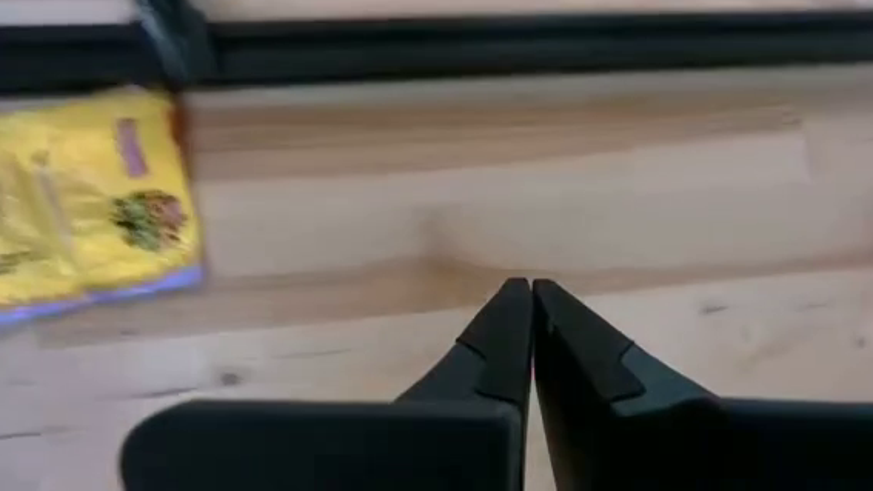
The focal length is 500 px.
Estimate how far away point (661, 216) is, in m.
0.215
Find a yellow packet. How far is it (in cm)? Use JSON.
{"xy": [86, 194], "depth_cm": 18.0}
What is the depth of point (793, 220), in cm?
22.4
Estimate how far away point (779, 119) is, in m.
0.228
